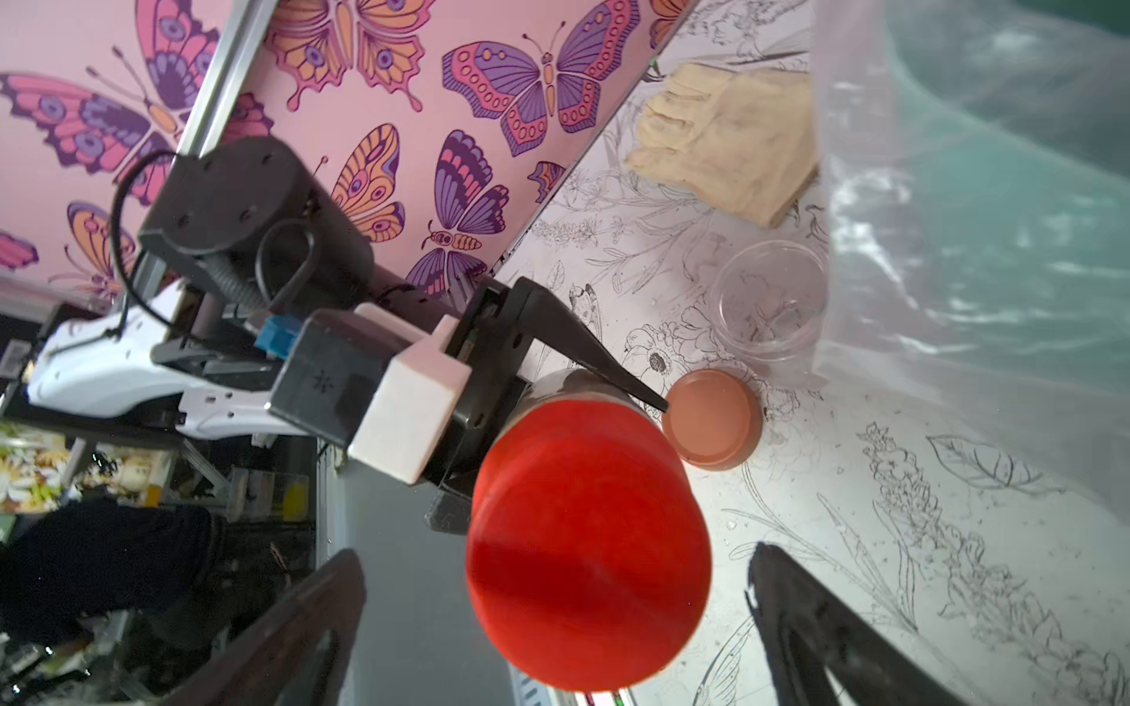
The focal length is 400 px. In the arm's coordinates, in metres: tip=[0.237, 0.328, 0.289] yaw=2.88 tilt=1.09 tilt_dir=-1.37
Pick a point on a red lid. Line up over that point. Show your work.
Red lid: pixel (587, 549)
Spot straight below the gripper: (557, 572)
Gap right in the picture ≈ 0.008 m
Gap up in the picture ≈ 0.004 m
Picture right, in the arm's axes = (cos(yaw), sin(yaw)) = (cos(2.88), sin(2.88)) = (-0.966, 0.259)
Picture up, in the arm's axes = (-sin(yaw), cos(yaw)) = (-0.259, -0.966)
Move = gap right × picture right + gap up × picture up = 0.008 × (-0.966, 0.259) + 0.004 × (-0.259, -0.966) = (-0.009, -0.002) m
New position = tip + move = (0.237, 0.328) + (-0.009, -0.002) = (0.228, 0.326) m
Length of the move = √((-0.009)² + (-0.002)²) = 0.009 m
Lined up before moving (within 0.02 m)? 0.009 < 0.02, so yes
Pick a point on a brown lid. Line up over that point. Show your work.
Brown lid: pixel (711, 420)
Spot straight below the gripper: (557, 572)
Gap right in the picture ≈ -0.047 m (as if seen from straight overhead; perspective puts the point's pixel right of the landing spot)
Gap up in the picture ≈ 0.101 m
Picture right, in the arm's axes = (cos(yaw), sin(yaw)) = (cos(2.88), sin(2.88)) = (-0.966, 0.259)
Picture up, in the arm's axes = (-sin(yaw), cos(yaw)) = (-0.259, -0.966)
Move = gap right × picture right + gap up × picture up = -0.047 × (-0.966, 0.259) + 0.101 × (-0.259, -0.966) = (0.019, -0.110) m
New position = tip + move = (0.237, 0.328) + (0.019, -0.110) = (0.256, 0.218) m
Length of the move = √(0.019² + (-0.110)²) = 0.112 m
Lined up before moving (within 0.02 m)? 0.112 ≥ 0.02, so no
